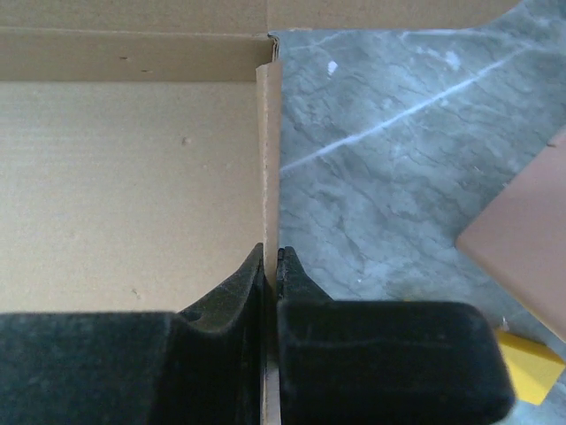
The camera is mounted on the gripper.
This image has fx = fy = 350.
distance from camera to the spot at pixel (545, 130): 16.2 cm
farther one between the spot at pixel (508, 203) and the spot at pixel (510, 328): the spot at pixel (510, 328)
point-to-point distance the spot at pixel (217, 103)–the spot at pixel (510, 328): 19.4 cm
